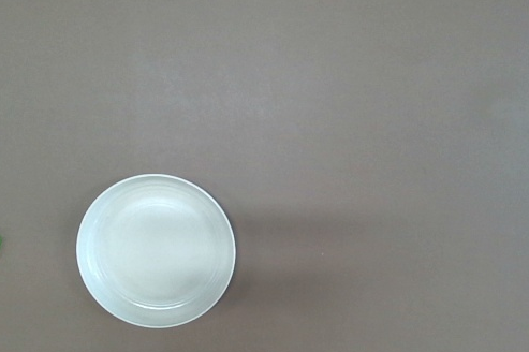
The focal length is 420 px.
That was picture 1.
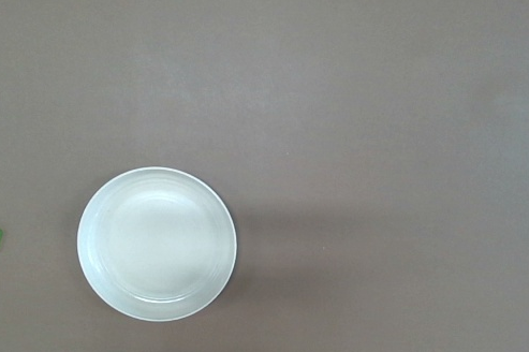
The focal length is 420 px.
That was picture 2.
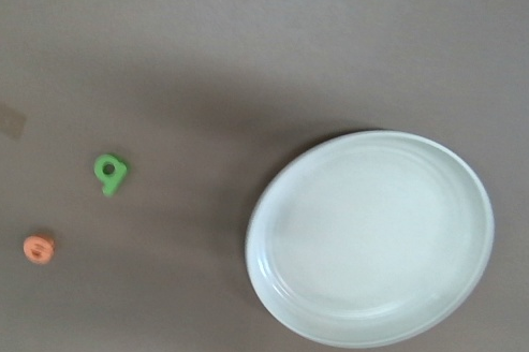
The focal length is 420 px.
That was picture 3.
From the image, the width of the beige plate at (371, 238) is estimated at twenty centimetres.
